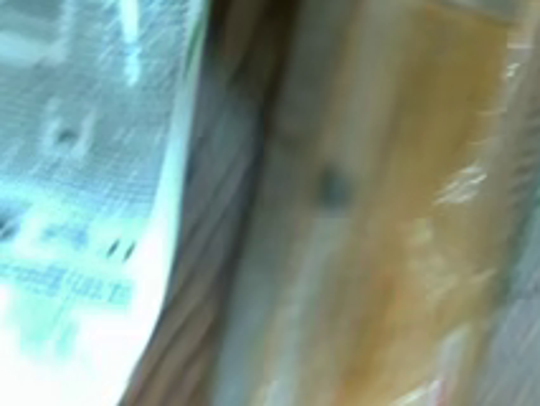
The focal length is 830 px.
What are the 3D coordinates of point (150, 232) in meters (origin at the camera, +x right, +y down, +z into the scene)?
(-0.025, 0.006, 0.175)

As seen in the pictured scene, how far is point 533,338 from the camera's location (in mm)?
232

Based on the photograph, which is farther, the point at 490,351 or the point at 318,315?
the point at 490,351

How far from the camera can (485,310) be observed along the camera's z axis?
0.161 m

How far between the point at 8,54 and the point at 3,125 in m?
0.015

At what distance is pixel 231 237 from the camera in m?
0.214

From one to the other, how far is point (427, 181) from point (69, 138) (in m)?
0.067

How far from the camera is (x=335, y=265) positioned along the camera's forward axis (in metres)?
0.160

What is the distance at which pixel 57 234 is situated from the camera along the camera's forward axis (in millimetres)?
172

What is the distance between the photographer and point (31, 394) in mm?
193

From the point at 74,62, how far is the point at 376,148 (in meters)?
0.057

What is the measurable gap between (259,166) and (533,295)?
0.085m

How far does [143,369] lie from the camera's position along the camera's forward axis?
227 millimetres

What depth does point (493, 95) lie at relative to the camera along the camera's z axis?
141mm

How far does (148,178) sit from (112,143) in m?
0.012

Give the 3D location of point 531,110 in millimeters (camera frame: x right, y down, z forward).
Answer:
(47, -17, 147)

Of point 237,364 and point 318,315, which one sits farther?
point 237,364

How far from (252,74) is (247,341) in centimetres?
6.4

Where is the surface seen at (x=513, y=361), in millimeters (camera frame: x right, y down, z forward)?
(69, 45, 235)

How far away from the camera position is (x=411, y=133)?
14.8 cm

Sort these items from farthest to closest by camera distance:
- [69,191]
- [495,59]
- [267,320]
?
1. [267,320]
2. [69,191]
3. [495,59]

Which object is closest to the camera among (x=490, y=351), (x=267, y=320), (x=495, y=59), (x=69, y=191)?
(x=495, y=59)
